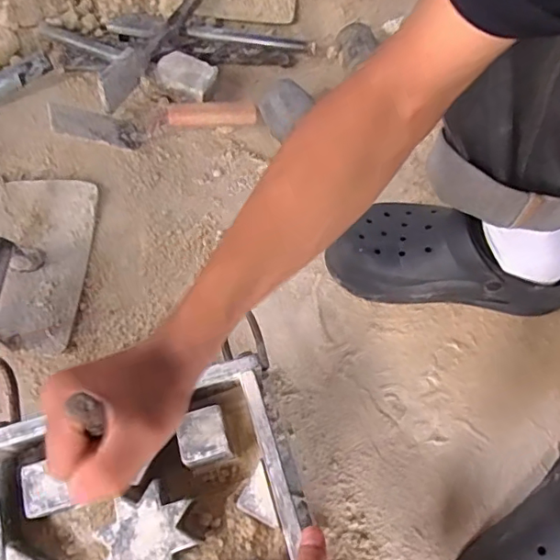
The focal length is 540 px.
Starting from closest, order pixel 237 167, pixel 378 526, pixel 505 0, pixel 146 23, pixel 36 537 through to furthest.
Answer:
pixel 505 0, pixel 36 537, pixel 378 526, pixel 237 167, pixel 146 23

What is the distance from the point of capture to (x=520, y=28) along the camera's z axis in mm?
293

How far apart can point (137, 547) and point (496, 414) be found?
14.79 inches

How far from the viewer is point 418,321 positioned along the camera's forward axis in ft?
1.987

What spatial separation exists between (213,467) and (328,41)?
685 millimetres

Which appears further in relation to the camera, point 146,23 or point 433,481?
point 146,23

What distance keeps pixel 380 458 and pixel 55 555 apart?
309 millimetres

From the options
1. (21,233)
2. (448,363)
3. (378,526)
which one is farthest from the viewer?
(21,233)

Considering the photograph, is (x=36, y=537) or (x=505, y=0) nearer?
(x=505, y=0)

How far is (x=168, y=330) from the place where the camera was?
337 millimetres

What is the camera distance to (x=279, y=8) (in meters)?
0.875

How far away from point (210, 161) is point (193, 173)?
3.2cm

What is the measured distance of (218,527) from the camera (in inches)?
16.99

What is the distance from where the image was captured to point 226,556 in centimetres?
41.8

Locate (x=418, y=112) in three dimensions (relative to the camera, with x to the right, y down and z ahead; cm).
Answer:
(9.4, -11.4, 36.4)

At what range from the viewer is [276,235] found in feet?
1.187

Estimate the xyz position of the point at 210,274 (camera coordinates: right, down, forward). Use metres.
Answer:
(-0.045, -0.004, 0.348)

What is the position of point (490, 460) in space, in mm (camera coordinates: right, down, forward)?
(214, 183, 542)

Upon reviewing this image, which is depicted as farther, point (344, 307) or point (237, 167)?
point (237, 167)

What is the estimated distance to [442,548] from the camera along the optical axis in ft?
1.689

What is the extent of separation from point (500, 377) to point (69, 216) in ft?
1.762

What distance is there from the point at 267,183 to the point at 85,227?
0.370 m

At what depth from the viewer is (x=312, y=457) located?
1.815 ft
